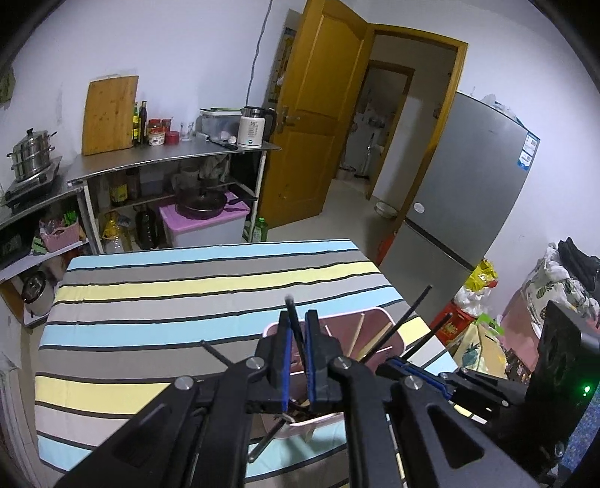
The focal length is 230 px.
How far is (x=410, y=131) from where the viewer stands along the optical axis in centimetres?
231.5

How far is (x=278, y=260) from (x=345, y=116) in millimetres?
1724

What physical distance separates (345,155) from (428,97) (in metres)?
1.691

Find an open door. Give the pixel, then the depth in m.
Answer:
[310, 112], 1.408 m

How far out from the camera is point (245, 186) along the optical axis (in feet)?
4.952

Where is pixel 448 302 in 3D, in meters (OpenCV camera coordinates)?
(0.854, 0.252, 1.085)

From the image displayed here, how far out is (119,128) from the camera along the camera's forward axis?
0.831 meters

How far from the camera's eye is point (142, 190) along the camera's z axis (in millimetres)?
1120

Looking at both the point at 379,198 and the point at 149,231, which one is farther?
the point at 379,198

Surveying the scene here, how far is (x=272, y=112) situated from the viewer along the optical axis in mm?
1113

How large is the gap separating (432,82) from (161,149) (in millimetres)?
2905

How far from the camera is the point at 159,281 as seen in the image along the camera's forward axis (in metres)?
0.382

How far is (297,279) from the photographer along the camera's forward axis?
0.473 m

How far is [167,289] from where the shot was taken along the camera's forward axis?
0.372m

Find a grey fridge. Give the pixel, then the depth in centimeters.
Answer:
[468,188], 83.9 centimeters

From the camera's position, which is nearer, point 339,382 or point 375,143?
point 339,382

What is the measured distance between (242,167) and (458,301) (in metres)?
1.690

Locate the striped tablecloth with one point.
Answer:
(188,286)

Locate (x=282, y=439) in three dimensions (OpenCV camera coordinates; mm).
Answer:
(-18, 231, 228)

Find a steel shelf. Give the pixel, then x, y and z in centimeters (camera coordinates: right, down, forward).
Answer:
[168, 157], at (-59.1, -46.2, 87.0)

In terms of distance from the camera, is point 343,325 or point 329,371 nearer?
point 329,371

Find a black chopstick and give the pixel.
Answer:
(295, 319)
